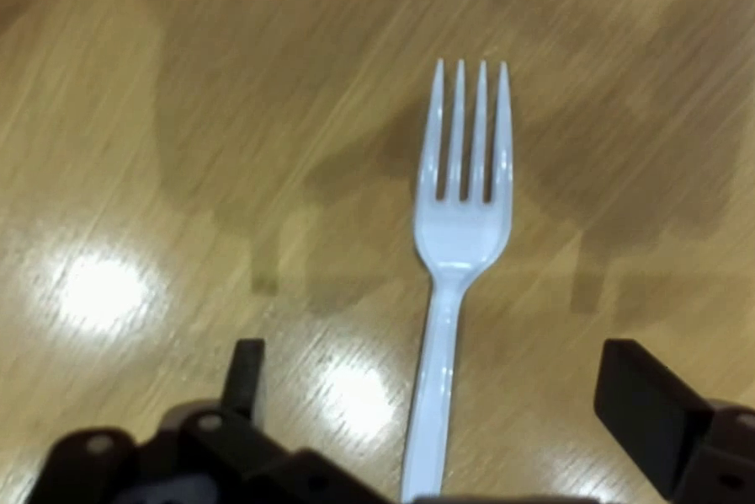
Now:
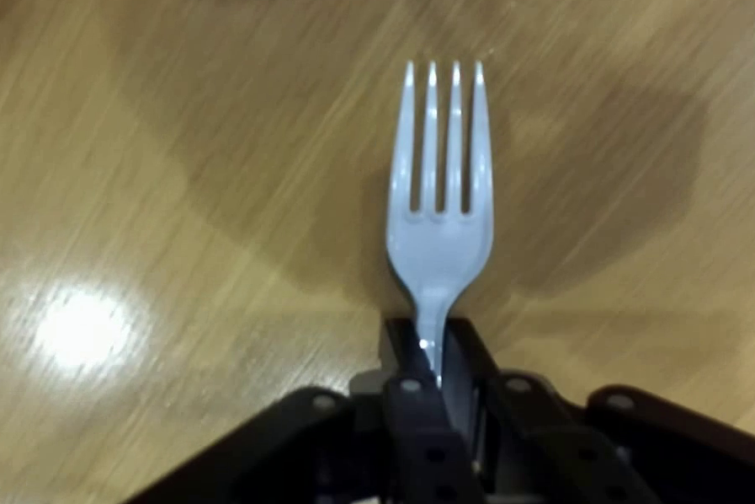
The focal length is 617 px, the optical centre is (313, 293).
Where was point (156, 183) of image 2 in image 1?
[172, 171]
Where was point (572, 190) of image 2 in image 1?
[572, 183]
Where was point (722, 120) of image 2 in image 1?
[721, 117]
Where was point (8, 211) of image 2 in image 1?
[33, 196]
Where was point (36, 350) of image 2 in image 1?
[61, 324]
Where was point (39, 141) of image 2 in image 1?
[61, 129]
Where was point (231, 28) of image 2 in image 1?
[244, 22]
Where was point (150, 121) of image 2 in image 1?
[166, 112]
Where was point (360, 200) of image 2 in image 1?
[367, 189]
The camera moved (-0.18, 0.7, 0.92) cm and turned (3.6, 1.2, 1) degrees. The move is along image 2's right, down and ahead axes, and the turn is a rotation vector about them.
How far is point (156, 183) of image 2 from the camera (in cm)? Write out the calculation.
Match in image 1: (172, 171)
Lens distortion: small
With the camera's turn undone = (172, 171) rotated by (-3.6, -1.2, -1) degrees = (158, 213)
Disparity in y = 213 - 183 = 30 px
Pixels from centre = 213 - 293 = -80 px
Depth = (focal length * move down - pixels from centre * move ahead) / disparity = (617 * 0.7 - (-80) * 0.92) / 30 = (431.9 - (-73.6)) / 30 = 505.5 / 30 = 16.9 cm
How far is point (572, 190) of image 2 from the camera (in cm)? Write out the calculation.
Match in image 1: (572, 183)
Lens distortion: small
With the camera's turn undone = (572, 183) rotated by (-3.6, -1.2, -1) degrees = (553, 219)
Disparity in y = 219 - 190 = 29 px
Pixels from centre = 219 - 293 = -74 px
Depth = (focal length * move down - pixels from centre * move ahead) / disparity = (617 * 0.7 - (-74) * 0.92) / 29 = (431.9 - (-68.08)) / 29 = 499.98 / 29 = 17.2 cm
